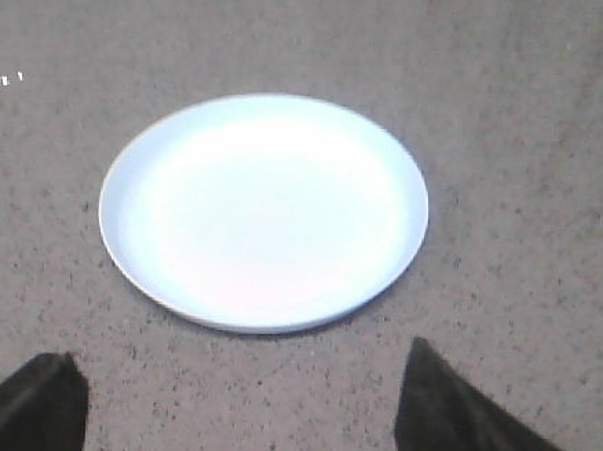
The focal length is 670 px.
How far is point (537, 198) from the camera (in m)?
0.396
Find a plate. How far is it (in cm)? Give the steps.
Position in the image: (259, 212)
Endpoints: (99, 213), (427, 213)
Apparent size = 427 - 99 = 328 px
Real size ≈ 18.3 cm
Distance from the camera = focal length · real size / apparent size = 670 · 18.3 / 328 = 37.4 cm
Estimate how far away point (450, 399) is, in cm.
9.7
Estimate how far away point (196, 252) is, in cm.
38.3
